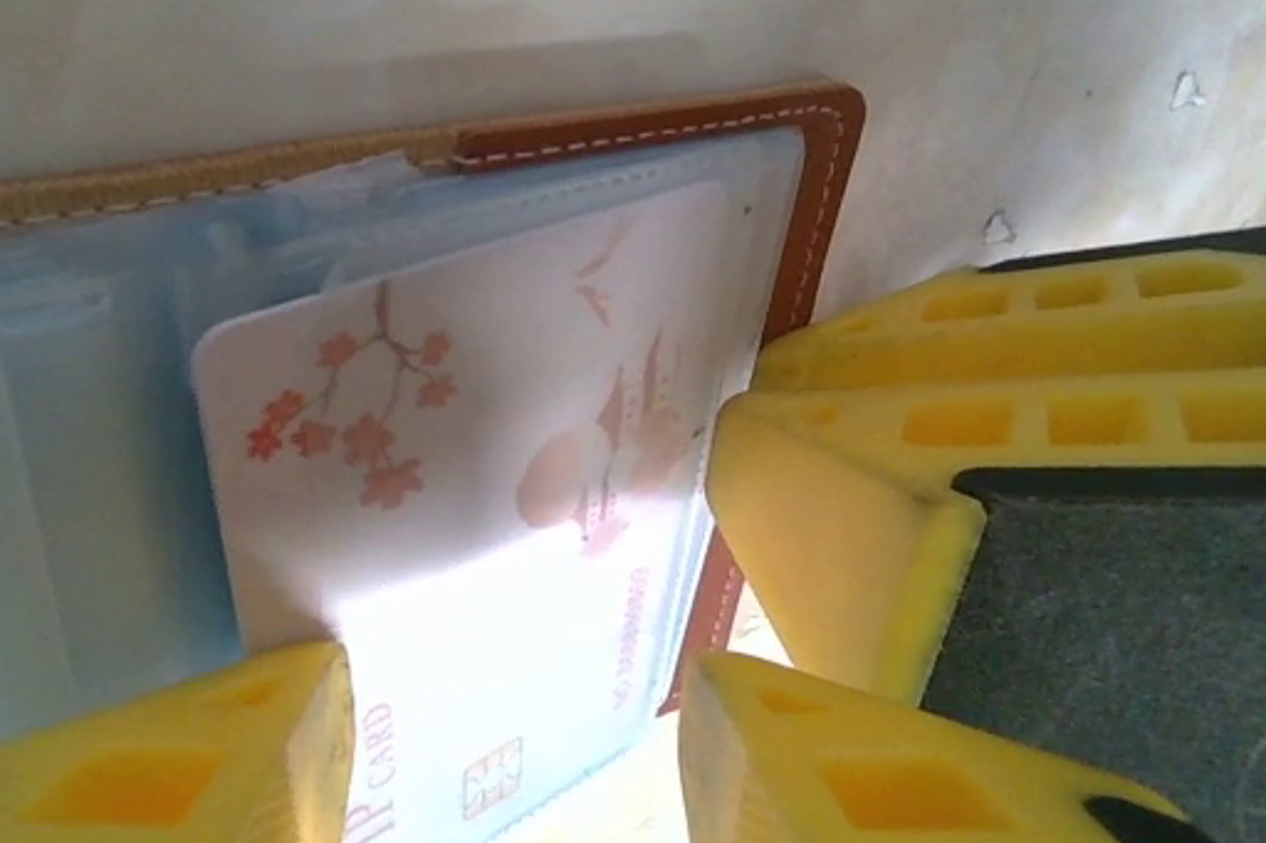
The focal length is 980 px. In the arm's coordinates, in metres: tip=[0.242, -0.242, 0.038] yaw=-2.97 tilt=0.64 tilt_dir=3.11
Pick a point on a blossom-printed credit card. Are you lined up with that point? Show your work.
Blossom-printed credit card: pixel (453, 458)
Going straight down, the gripper lands at: (422, 581)
Offset right in the image ≈ 0.005 m
Offset up in the image ≈ 0.014 m
Image right, in the arm's axes = (cos(yaw), sin(yaw)) = (cos(-2.97), sin(-2.97)) = (-0.985, -0.171)
Image up, in the arm's axes = (-sin(yaw), cos(yaw)) = (0.171, -0.985)
Move = offset right × image right + offset up × image up = 0.005 × (-0.985, -0.171) + 0.014 × (0.171, -0.985) = (-0.003, -0.015) m
New position = tip + move = (0.242, -0.242) + (-0.003, -0.015) = (0.239, -0.257) m
Distance to move = √((-0.003)² + (-0.015)²) = 0.015 m
Lined up (within 0.02 m)? 0.015 < 0.02, so yes
